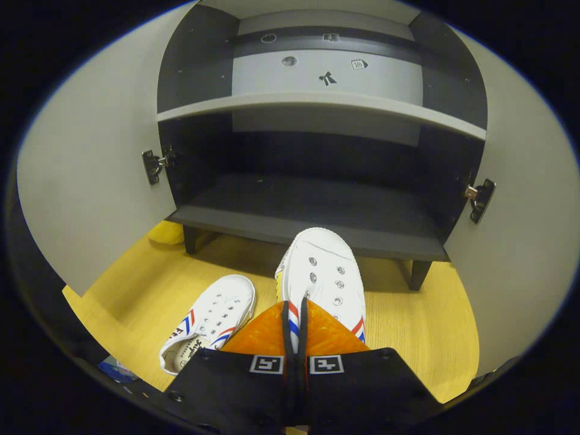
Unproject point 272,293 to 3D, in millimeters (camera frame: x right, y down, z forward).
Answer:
(-28, 137, 286)

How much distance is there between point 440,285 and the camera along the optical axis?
268 millimetres

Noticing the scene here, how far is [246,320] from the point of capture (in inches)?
8.87

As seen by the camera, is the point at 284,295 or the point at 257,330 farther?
the point at 284,295

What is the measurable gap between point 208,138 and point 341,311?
0.421 meters

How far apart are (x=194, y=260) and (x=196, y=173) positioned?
0.197 metres

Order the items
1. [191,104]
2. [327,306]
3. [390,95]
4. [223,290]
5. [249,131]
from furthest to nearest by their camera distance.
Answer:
[249,131]
[390,95]
[223,290]
[191,104]
[327,306]

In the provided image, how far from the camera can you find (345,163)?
440mm

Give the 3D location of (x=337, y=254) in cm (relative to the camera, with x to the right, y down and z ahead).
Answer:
(4.5, 4.0, 17.6)

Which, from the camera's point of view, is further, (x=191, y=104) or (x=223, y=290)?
(x=223, y=290)

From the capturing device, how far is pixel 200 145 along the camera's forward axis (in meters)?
0.342

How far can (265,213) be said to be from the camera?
291 millimetres

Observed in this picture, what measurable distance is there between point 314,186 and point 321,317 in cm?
32.0

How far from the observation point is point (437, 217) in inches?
9.78

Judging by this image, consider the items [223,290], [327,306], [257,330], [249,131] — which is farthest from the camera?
[249,131]

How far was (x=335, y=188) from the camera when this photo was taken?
38.2 cm

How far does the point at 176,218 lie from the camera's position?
284mm

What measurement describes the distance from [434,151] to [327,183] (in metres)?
0.242

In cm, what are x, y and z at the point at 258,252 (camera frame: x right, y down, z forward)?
(-6.2, 7.9, 37.0)

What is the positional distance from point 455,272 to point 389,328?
232 millimetres

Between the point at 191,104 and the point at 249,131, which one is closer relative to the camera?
the point at 191,104

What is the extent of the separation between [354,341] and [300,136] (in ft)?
1.526

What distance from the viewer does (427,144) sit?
0.301m
